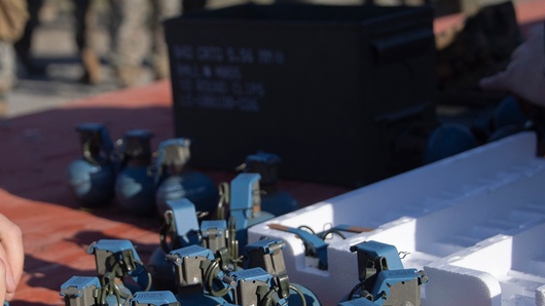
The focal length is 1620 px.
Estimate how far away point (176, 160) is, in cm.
164.0
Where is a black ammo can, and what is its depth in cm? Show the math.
Location: (305, 87)
Edges: (172, 79), (433, 96)
Size in pixels = √((433 − 172)² + (96 − 79)²) = 262 px
Real size ≈ 29.0 cm
Depth = focal length × real size / size in pixels = 1620 × 29.0 / 262 = 179.3 cm
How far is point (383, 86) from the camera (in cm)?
174.9
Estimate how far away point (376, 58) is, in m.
1.717
